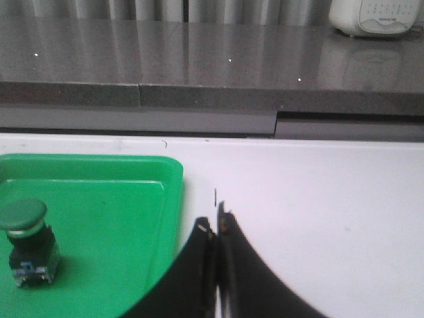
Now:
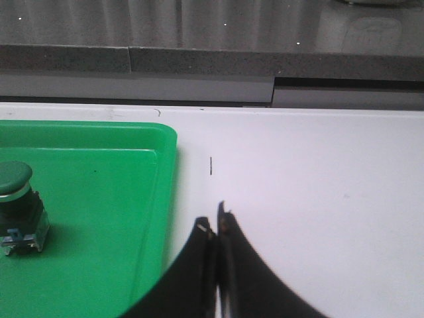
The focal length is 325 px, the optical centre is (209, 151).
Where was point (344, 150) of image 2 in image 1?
[345, 182]
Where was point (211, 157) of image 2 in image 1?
[215, 188]
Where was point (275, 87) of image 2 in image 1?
[277, 120]
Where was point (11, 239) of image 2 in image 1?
[24, 271]
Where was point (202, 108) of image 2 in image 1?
[207, 140]
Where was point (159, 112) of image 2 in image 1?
[166, 143]
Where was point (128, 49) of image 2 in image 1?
[138, 86]
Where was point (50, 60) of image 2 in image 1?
[64, 95]
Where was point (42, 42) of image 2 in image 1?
[57, 78]
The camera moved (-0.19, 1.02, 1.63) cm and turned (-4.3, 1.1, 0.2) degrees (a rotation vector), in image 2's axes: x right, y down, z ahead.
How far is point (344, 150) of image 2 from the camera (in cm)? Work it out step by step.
In image 1: (345, 182)
Lens distortion: small
Corrected for the turn = (345, 182) rotated by (4.3, -1.1, -0.2) degrees = (337, 157)
Parallax in x = 337 − 344 = -7 px, too small to triangulate
Depth ≈ 44.2 cm
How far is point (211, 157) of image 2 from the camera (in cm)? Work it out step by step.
In image 1: (215, 188)
Lens distortion: small
Corrected for the turn = (215, 188) rotated by (4.3, -1.1, -0.2) degrees = (209, 163)
Parallax in y = 163 − 157 = 6 px, too small to triangulate
Depth ≈ 42.0 cm
